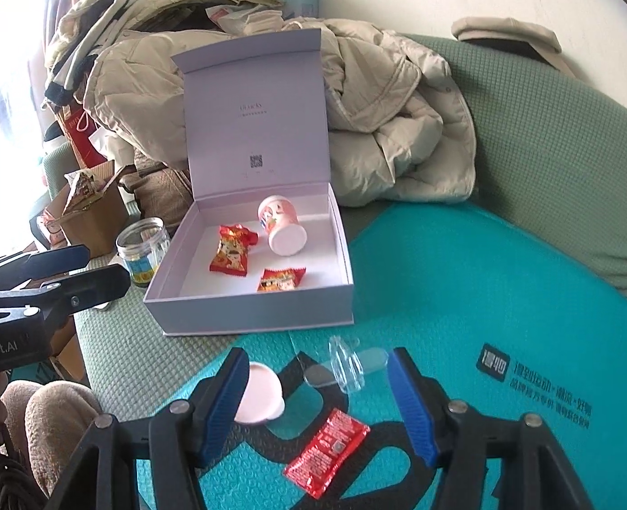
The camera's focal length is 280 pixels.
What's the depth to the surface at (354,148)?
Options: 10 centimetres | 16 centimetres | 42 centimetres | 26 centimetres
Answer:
42 centimetres
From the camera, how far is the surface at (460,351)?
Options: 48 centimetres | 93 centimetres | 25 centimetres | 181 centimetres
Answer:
25 centimetres
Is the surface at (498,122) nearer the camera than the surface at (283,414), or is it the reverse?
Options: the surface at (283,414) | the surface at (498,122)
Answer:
the surface at (283,414)
